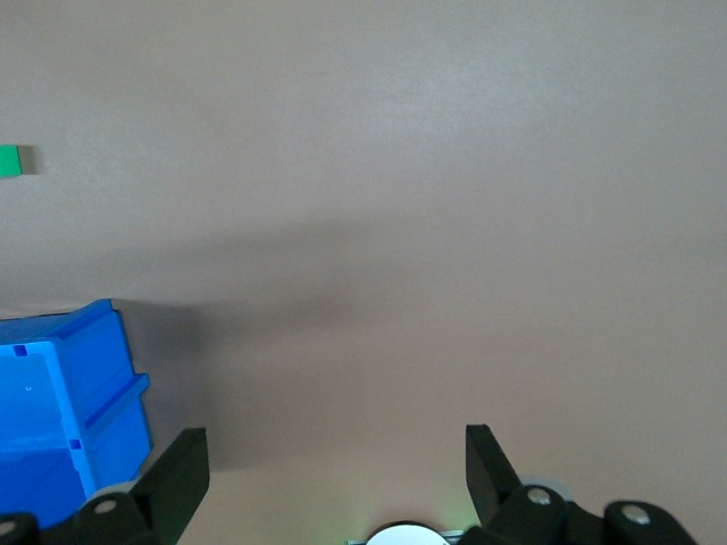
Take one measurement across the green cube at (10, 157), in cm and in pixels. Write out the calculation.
Real size ≈ 3.7 cm
Opposite edges: (10, 145), (10, 176)
Size in pixels = 176 - 145 = 31 px
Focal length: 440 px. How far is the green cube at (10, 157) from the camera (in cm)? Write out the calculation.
Depth = focal length * real size / size in pixels = 440 * 3.7 / 31 = 52.5 cm
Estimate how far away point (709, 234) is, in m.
0.550
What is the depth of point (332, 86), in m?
0.519
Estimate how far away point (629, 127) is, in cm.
52.0
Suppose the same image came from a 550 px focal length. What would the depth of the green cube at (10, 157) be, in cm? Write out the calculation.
Depth = focal length * real size / size in pixels = 550 * 3.7 / 31 = 65.6 cm
